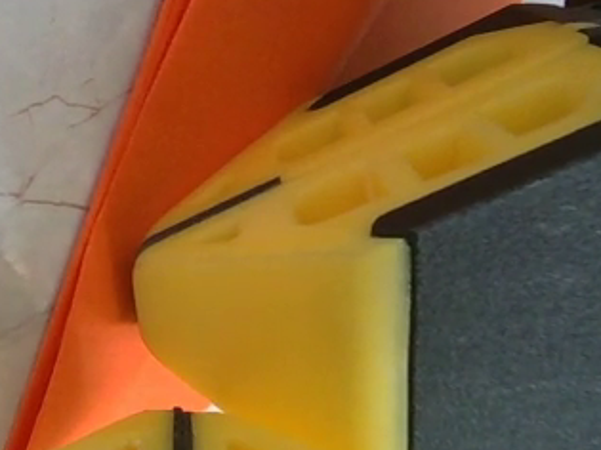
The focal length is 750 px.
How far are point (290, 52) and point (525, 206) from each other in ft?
0.169

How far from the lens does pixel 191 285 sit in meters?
0.089

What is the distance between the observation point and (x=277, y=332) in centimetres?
8.4

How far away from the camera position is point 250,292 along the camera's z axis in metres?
0.084

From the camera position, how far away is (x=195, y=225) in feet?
0.313

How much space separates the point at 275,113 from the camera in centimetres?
11.4

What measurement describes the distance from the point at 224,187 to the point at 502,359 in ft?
0.139

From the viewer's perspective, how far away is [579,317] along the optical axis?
0.079 metres

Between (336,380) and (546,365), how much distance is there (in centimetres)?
2.1

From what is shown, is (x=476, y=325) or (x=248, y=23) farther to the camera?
(x=248, y=23)

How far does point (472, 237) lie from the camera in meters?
0.074

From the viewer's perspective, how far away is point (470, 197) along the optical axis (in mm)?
74

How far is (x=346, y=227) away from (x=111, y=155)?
0.033 metres

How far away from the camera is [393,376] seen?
0.262ft

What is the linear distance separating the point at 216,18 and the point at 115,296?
0.132 feet

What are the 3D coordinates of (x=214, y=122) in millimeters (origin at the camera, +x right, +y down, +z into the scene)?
(-12, -14, 105)

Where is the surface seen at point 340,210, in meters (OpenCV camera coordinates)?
(0.004, -0.002, 0.091)

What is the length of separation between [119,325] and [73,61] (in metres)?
0.037

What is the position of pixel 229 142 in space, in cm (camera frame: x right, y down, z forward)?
(-1.0, -1.2, 10.9)

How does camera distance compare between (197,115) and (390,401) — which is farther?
(197,115)

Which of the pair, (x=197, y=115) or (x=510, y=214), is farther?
(x=197, y=115)
